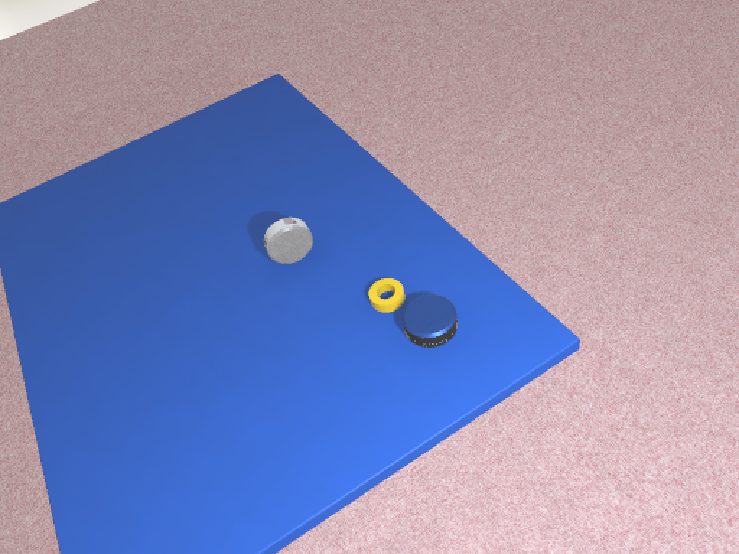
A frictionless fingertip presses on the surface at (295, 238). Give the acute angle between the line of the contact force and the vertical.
roughly 90 degrees
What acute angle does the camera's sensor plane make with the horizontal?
roughly 43 degrees
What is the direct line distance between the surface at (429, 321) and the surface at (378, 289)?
roughly 13cm
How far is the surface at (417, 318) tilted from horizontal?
roughly 0 degrees
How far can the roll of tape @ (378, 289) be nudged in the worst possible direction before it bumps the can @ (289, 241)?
roughly 15cm
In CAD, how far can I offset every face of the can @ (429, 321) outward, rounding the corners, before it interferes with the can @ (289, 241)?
roughly 24cm
